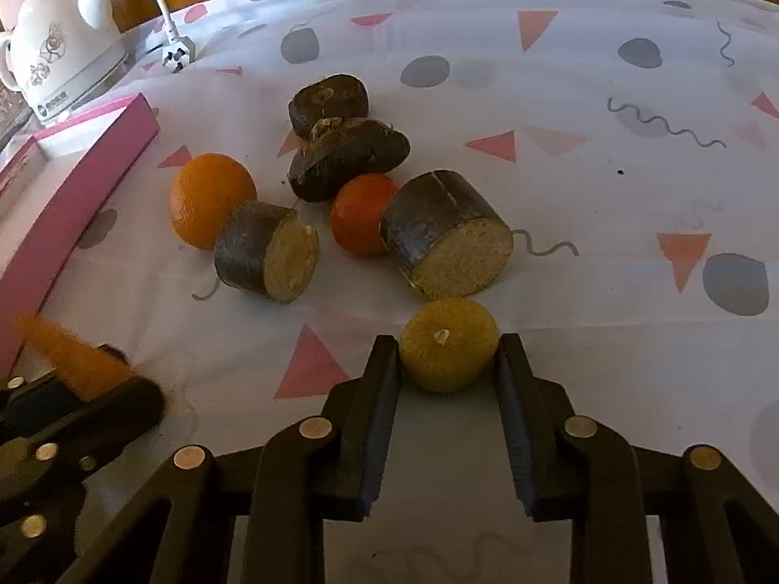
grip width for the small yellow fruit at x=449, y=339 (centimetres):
2.7
